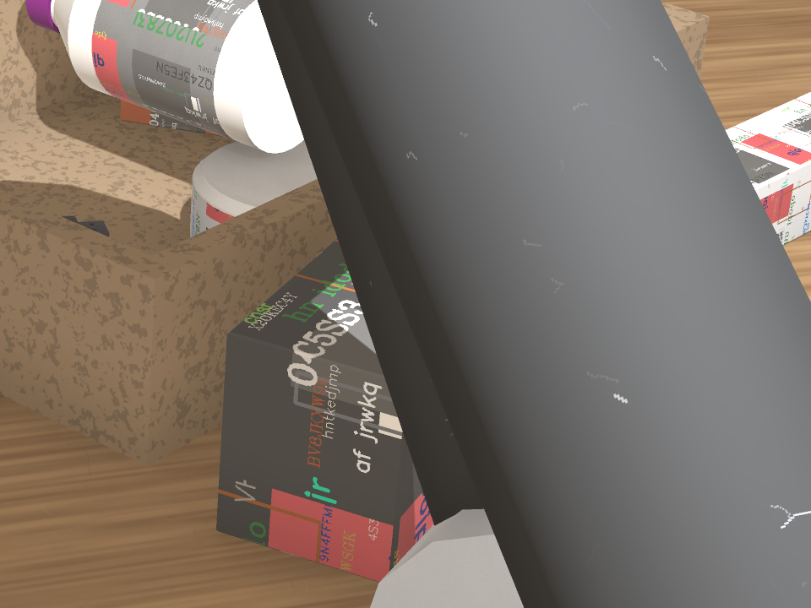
1. Is distance camera to pixel (141, 124) smaller than 52 cm?
no
2. Is the camera closer to pixel (437, 499) than to pixel (185, 116)?
yes
3. How far is pixel (328, 550) from where the picture was taken (cm)? Just the number.
81.0
4. Between pixel (141, 124) and pixel (532, 31), how far is it (cm)? Just the number.
68.0
5. Pixel (29, 51) is how far from the camera (cm)? Just the number.
111.0
6. Given pixel (532, 31) and pixel (801, 195), return the one farther from the camera.
pixel (801, 195)
